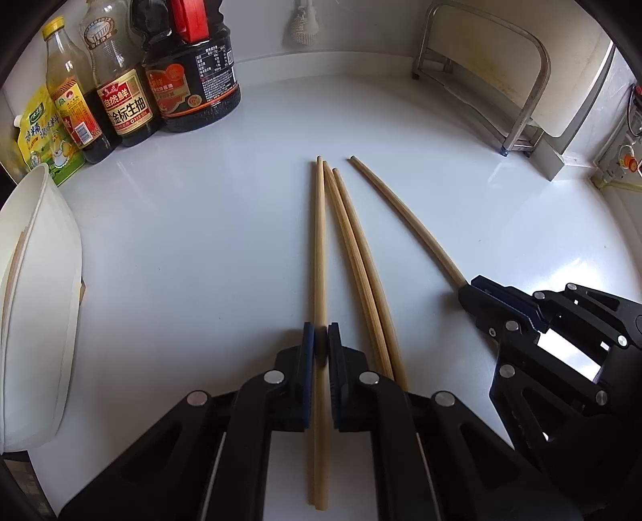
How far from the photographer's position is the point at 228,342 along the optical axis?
126 mm

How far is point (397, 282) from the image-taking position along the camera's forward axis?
0.144 meters

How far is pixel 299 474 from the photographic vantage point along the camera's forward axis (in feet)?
0.310

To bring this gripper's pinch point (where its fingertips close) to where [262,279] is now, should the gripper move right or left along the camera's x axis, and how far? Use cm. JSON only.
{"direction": "left", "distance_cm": 3.4}

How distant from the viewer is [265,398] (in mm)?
68

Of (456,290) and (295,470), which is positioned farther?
(456,290)

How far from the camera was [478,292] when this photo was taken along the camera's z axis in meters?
0.121

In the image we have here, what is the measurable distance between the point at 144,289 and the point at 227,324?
0.070m

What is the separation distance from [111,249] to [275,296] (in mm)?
153

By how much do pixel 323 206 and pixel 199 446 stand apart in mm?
149

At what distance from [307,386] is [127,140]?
0.332 m

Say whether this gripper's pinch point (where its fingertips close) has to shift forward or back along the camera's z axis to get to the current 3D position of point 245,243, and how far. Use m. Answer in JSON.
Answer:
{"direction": "forward", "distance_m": 0.023}

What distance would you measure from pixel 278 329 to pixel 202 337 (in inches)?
1.79

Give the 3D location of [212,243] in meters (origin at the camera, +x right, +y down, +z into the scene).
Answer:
(-0.072, -0.017, 0.153)

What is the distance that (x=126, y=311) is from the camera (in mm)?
129

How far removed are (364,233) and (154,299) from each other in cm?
14.7

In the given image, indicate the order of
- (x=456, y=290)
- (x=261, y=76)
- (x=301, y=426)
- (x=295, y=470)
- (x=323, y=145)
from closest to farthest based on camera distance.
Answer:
(x=301, y=426) < (x=295, y=470) < (x=456, y=290) < (x=323, y=145) < (x=261, y=76)

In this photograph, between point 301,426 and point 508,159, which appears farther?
point 508,159

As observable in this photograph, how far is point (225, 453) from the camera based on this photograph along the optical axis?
0.045m

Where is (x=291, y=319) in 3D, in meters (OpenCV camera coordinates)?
(-0.016, 0.028, 0.133)

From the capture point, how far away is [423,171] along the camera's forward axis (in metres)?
0.189

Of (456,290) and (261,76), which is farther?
(261,76)

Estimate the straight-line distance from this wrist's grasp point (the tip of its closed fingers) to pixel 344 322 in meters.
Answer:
0.015

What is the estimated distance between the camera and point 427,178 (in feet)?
0.609

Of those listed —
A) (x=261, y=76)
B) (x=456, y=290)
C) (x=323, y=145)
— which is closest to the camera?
(x=456, y=290)

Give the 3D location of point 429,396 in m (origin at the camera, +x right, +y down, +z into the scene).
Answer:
(0.061, 0.072, 0.114)

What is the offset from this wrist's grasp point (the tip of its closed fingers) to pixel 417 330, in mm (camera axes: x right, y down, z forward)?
(56, 1, 1)
